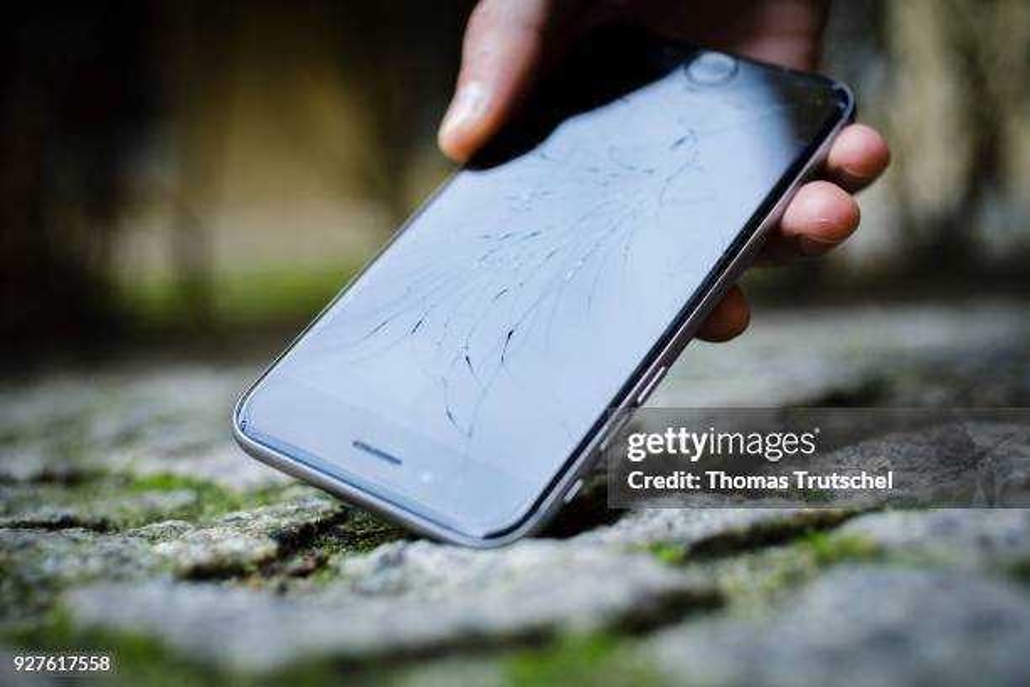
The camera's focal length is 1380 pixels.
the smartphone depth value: 282 mm
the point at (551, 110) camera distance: 336 mm
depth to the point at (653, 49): 342 mm
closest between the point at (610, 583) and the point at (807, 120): the point at (610, 583)
